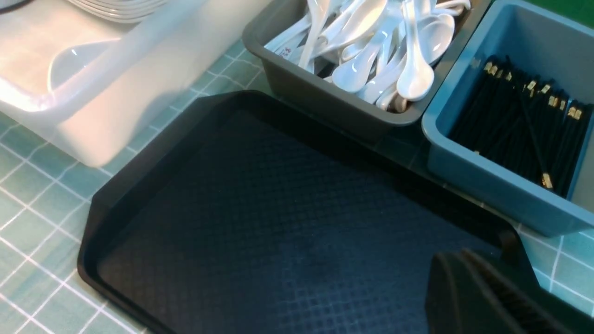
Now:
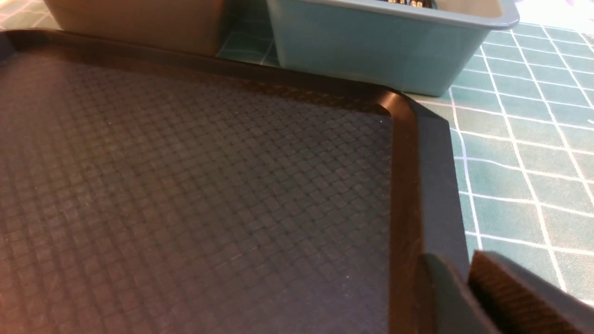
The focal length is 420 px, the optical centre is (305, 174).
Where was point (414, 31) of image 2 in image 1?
[544, 203]
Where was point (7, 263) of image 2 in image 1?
[231, 305]
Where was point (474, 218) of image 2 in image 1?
out of view
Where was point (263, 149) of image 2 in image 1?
[394, 256]
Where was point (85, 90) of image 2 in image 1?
[282, 161]
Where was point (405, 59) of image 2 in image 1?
[531, 210]
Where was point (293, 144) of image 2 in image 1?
[416, 256]
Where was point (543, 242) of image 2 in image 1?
out of view
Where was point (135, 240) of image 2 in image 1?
[301, 311]
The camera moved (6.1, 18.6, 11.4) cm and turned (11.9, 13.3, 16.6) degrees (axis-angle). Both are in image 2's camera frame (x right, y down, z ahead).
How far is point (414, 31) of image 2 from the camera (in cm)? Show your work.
Same point in image 1: (544, 203)
Lens distortion: small
With the camera's turn undone = (544, 203) rotated by (-11.9, -13.3, -16.6) degrees = (443, 233)
Disparity in y = 233 − 31 = 202 px
Pixels from centre = 233 − 174 = 59 px
Depth = (focal length × move down − pixels from centre × move ahead) ÷ disparity = (420 × 18.6 − 59 × 11.4) ÷ 202 = (7812 − 672.6) ÷ 202 = 7139.4 ÷ 202 = 35.3 cm
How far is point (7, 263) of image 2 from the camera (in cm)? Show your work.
Same point in image 1: (231, 305)
Lens distortion: small
With the camera's turn undone = (231, 305) rotated by (-11.9, -13.3, -16.6) degrees = (175, 455)
Disparity in y = 455 − 263 = 192 px
Pixels from centre = 455 − 174 = 281 px
Depth = (focal length × move down − pixels from centre × move ahead) ÷ disparity = (420 × 18.6 − 281 × 11.4) ÷ 192 = (7812 − 3203.4) ÷ 192 = 4608.6 ÷ 192 = 24.0 cm
